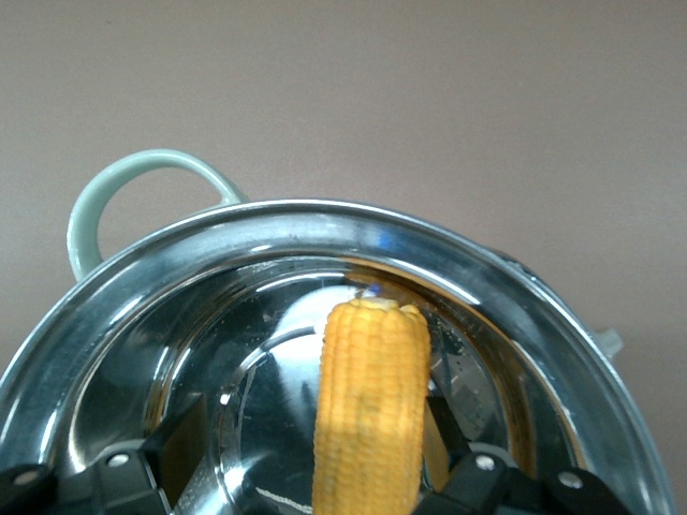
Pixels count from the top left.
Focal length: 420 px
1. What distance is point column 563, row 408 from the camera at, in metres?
approx. 0.138 metres
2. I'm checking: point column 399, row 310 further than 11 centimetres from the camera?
yes
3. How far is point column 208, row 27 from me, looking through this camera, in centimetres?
approx. 29.2 centimetres
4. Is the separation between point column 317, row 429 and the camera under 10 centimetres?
no
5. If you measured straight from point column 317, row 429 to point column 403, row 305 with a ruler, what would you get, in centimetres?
approx. 6.7 centimetres
